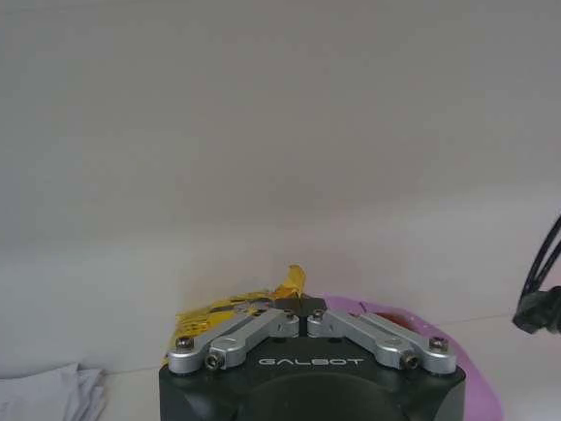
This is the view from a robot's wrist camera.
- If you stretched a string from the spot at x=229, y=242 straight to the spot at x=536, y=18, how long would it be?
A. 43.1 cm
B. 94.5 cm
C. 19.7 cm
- A
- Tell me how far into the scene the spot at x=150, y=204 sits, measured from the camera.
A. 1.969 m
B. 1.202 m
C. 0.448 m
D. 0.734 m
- C
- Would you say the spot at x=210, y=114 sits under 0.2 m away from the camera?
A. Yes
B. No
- B
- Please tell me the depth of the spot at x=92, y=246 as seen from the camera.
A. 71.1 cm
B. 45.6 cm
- B
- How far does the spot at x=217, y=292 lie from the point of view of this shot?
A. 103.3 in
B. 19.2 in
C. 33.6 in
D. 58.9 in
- B
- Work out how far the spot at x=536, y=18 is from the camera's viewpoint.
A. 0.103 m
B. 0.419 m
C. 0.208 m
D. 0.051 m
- B
